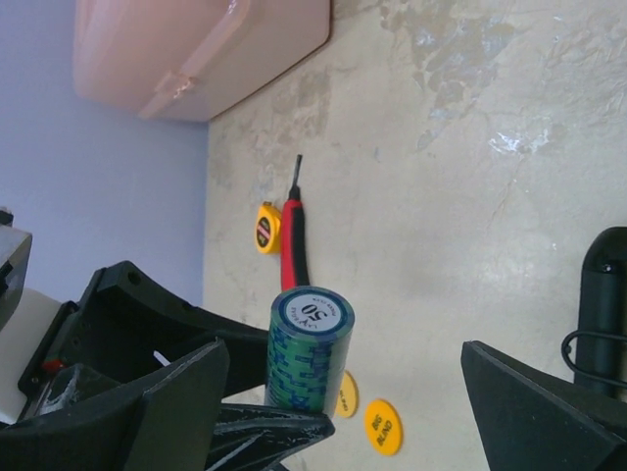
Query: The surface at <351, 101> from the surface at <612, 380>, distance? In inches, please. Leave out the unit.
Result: 14
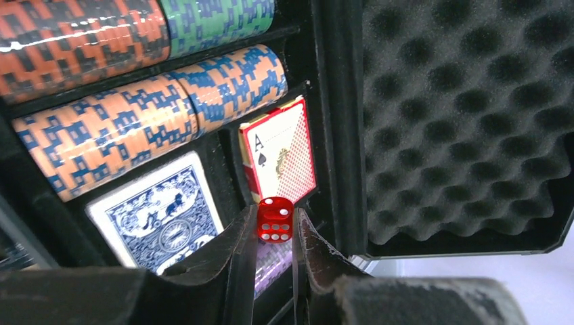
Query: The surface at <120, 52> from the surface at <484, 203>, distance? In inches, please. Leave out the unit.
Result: 14
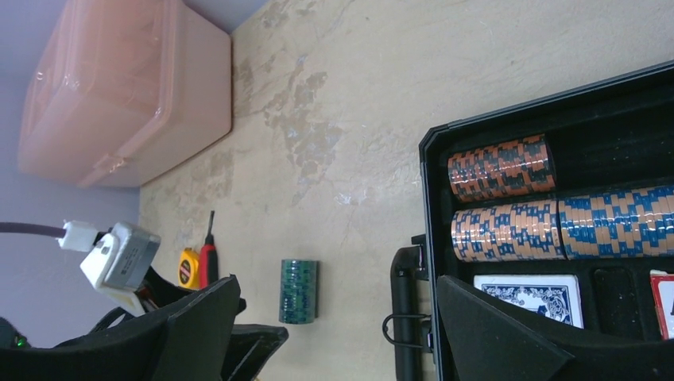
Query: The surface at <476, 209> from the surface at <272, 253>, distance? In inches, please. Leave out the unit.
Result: 11
